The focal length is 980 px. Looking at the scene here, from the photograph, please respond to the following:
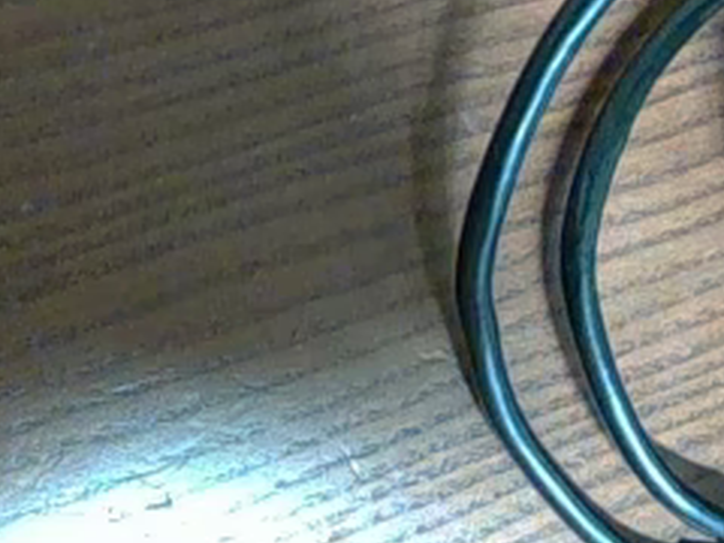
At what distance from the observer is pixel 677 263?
0.150 meters

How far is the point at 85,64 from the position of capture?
4.41 inches

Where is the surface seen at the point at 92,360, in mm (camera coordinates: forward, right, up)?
(117, -33, -11)

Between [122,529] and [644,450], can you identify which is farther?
[644,450]

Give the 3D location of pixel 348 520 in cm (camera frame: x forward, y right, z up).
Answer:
(13.3, -0.2, -3.3)

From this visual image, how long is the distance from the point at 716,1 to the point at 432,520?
0.272ft

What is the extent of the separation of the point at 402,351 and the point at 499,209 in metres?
0.023

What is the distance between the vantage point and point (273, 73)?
0.121m

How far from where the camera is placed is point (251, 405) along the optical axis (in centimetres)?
12.6

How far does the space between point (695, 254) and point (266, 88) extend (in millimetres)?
71

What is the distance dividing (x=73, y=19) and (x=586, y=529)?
99mm

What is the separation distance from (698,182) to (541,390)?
39 millimetres

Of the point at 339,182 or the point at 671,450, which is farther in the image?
the point at 671,450

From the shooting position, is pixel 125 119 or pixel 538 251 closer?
pixel 125 119

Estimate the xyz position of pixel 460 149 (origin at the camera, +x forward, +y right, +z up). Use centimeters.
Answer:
(13.3, 1.3, 1.6)

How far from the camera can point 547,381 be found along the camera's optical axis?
0.143 m

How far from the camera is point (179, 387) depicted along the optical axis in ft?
0.398

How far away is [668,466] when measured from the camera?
15.3cm

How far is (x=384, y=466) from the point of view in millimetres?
134

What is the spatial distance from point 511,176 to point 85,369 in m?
0.060

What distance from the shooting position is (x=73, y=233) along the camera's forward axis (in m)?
0.114
